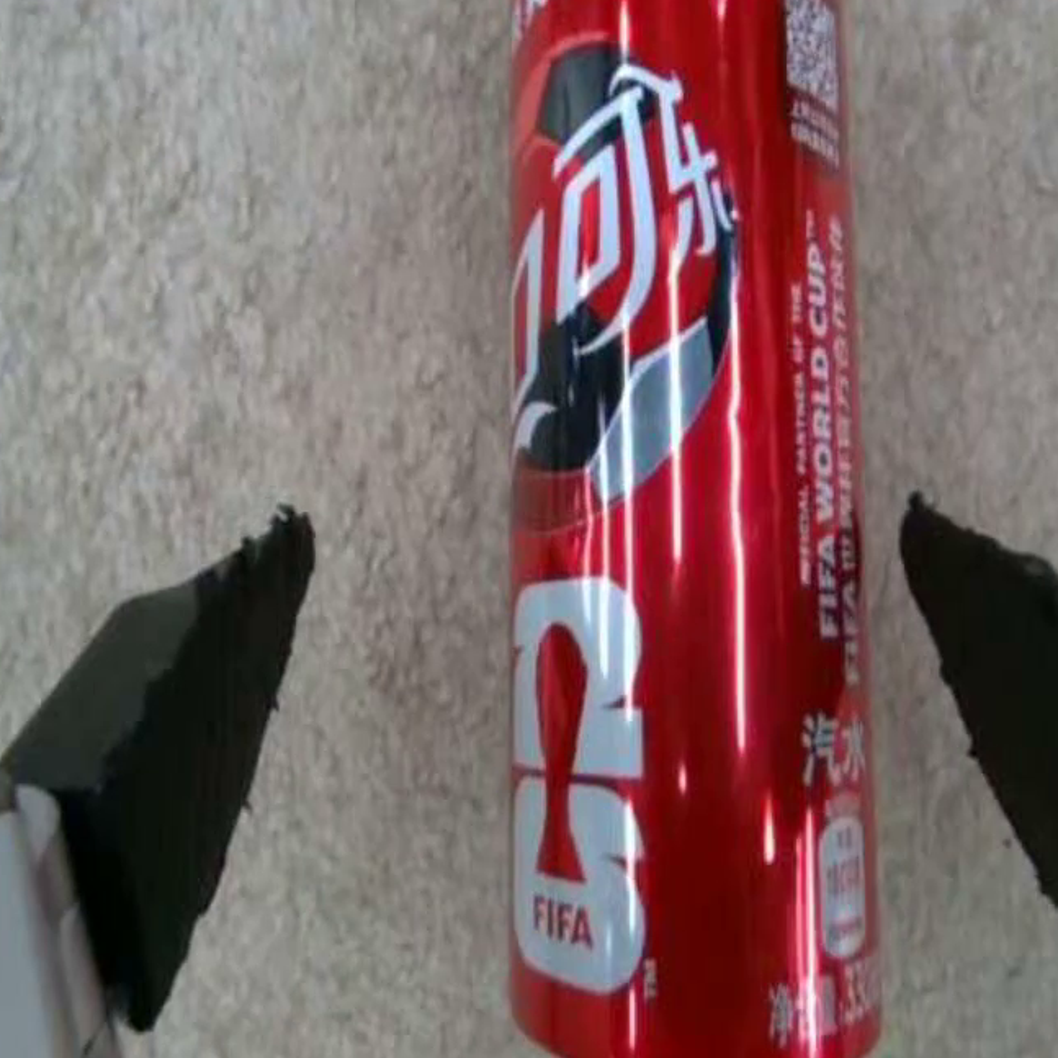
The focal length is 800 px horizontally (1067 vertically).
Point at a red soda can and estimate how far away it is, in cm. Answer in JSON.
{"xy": [695, 875], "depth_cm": 10.3}
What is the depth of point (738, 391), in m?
0.107
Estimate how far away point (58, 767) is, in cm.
7.5
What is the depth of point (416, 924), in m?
0.158
